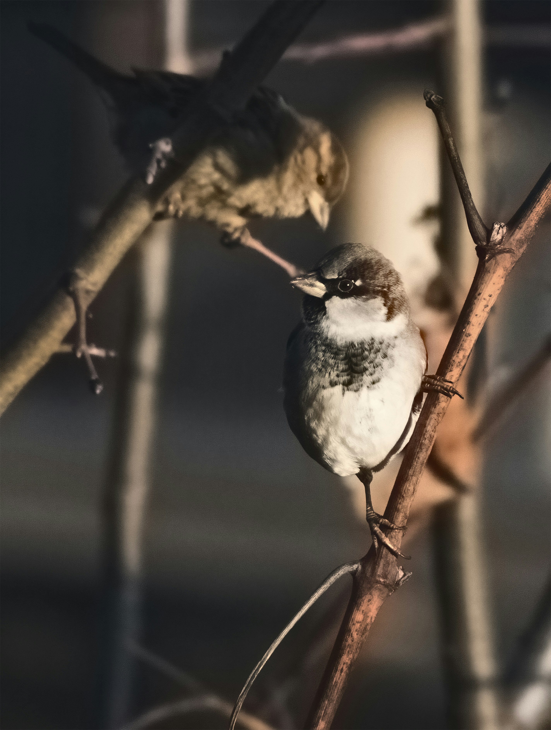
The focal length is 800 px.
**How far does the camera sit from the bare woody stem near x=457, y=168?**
around 21.4 cm

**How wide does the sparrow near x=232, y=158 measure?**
around 5.9 cm

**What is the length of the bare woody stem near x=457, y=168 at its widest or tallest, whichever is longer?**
around 4.3 cm

